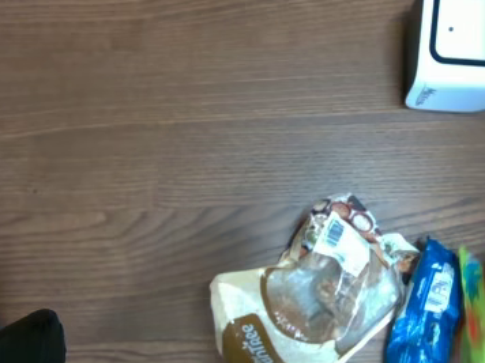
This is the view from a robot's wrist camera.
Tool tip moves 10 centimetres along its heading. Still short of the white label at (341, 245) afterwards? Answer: Yes.
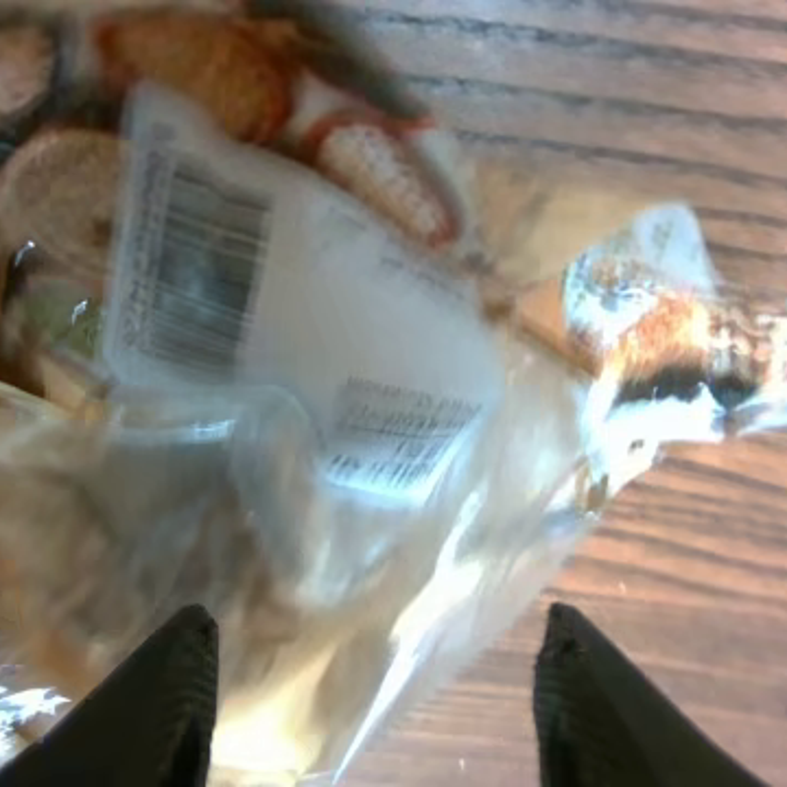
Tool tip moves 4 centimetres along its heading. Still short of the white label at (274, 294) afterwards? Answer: Yes.
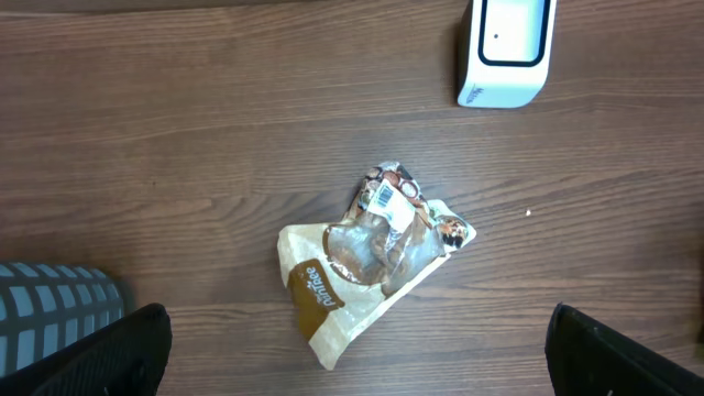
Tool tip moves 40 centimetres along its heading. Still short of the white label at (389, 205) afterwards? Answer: No.
